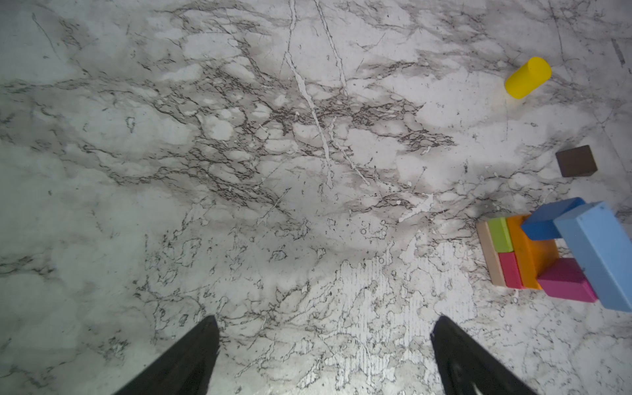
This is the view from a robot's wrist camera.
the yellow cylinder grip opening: 2.8 centimeters
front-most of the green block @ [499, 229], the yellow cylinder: the green block
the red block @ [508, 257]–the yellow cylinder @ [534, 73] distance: 20.2 centimeters
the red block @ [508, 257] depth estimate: 20.2 centimeters
